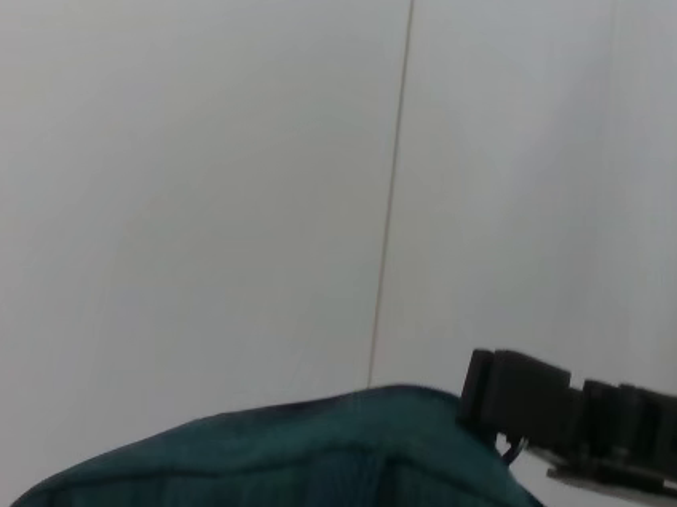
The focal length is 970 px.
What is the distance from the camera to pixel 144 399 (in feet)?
1.666

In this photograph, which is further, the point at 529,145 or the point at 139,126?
the point at 529,145

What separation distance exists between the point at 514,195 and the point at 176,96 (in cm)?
38.1

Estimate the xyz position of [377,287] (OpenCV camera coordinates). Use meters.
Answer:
(0.027, 0.024, 0.671)

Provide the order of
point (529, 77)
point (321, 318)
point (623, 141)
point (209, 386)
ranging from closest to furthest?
point (209, 386) → point (321, 318) → point (529, 77) → point (623, 141)

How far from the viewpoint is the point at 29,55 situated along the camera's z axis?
0.452m

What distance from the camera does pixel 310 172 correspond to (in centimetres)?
61.1

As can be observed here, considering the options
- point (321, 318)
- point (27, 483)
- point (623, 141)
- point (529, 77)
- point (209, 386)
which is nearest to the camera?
point (27, 483)

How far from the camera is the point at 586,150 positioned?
93.1 centimetres

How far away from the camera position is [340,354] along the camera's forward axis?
0.639m

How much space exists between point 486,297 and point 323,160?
0.230 meters

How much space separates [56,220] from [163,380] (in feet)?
0.353

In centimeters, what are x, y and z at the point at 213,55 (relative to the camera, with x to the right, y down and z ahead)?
(-7.0, -11.1, 54.4)

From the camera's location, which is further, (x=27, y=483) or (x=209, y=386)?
(x=209, y=386)

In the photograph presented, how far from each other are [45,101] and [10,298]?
9.5 cm

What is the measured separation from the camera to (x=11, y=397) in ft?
1.464

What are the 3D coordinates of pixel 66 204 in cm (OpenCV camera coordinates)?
(-13.1, -2.4, 46.8)

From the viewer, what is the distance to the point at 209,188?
54.3 cm

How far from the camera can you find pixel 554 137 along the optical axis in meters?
0.876

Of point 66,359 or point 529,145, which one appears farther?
point 529,145

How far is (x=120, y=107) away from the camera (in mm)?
494

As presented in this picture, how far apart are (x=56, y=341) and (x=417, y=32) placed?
368 millimetres

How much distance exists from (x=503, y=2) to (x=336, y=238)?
294 millimetres
